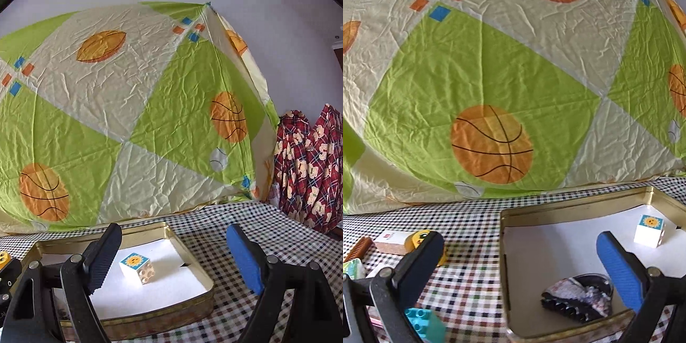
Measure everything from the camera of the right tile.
From the lens, the turquoise building brick at (425, 325) is about 10 centimeters away.
The distance between the lens and the checkered cloth at (471, 221) is 34 centimeters.
From where the picture was taken, the pale box at (389, 241) is about 24 centimeters away.
Of the point at (370, 194) and the point at (562, 318), the lower depth value goes to the point at (562, 318).
Along the camera's viewing axis, the point at (579, 162) is 37 centimeters out.
